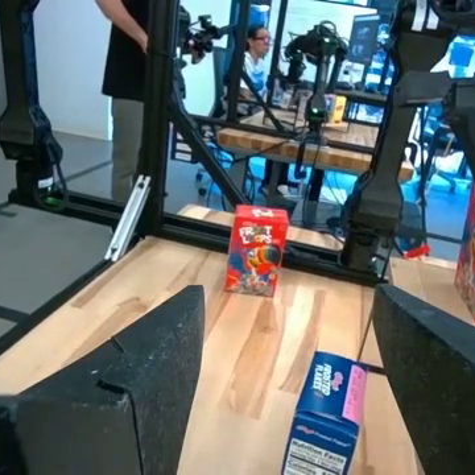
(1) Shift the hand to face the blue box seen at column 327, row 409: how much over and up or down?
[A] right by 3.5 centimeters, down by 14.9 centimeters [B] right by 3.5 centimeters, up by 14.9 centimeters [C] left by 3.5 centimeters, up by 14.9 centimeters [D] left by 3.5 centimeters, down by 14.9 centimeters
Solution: A
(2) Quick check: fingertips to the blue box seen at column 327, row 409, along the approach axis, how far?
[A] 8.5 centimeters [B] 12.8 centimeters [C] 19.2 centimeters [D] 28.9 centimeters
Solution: B
